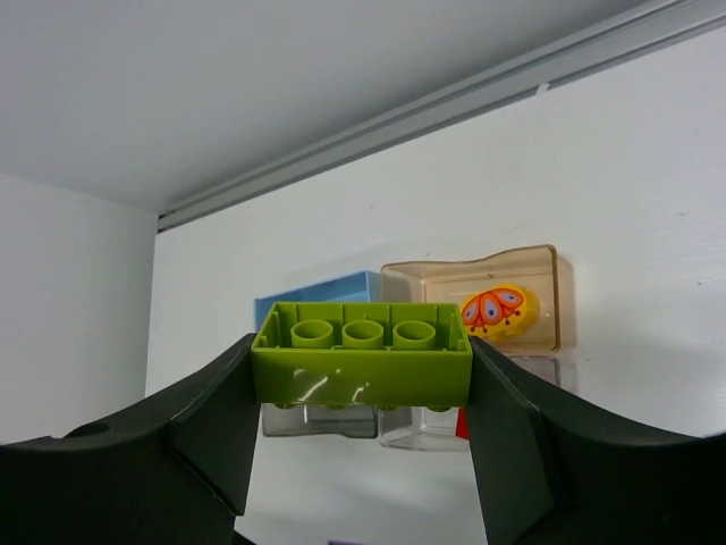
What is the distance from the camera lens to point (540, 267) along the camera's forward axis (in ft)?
1.298

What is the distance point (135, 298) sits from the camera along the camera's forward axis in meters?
0.902

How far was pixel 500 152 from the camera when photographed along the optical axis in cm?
43.6

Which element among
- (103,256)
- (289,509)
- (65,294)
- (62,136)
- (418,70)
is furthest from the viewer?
(103,256)

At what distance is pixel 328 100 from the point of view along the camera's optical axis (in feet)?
1.785

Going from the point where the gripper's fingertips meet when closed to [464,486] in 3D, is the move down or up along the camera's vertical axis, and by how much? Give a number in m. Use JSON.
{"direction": "down", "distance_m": 0.171}

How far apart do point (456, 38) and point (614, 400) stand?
36.5 cm

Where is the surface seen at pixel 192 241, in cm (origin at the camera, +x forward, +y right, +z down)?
(76.2, -30.6, -6.3)

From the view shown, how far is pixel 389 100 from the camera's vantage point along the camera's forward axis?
0.542m

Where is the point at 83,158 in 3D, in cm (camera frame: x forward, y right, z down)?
(67.9, -44.3, -18.4)

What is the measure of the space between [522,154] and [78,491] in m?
0.435

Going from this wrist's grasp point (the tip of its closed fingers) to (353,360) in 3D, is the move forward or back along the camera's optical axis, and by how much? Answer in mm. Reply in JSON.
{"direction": "back", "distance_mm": 25}

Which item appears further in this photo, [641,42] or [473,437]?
[641,42]

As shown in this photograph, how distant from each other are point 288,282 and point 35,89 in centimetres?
36.8

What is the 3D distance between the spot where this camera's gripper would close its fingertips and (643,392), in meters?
0.289

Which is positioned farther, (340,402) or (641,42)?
(641,42)

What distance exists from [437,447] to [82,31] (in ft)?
1.742

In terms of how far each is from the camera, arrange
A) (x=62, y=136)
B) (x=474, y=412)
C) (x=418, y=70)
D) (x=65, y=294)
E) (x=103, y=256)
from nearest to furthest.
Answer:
(x=474, y=412) → (x=418, y=70) → (x=62, y=136) → (x=65, y=294) → (x=103, y=256)

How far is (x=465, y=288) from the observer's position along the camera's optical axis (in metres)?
0.437

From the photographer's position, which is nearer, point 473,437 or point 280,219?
point 473,437

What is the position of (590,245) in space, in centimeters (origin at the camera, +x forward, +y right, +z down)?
(37.4, 18.5, -2.7)

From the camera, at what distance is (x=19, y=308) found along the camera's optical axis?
0.748 metres

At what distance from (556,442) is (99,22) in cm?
52.3

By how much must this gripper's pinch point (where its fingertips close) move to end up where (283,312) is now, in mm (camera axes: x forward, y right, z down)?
(2, -27, -10)

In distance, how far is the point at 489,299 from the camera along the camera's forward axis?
0.385m

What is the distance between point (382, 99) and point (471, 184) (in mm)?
174

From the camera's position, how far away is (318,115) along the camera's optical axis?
0.573 meters
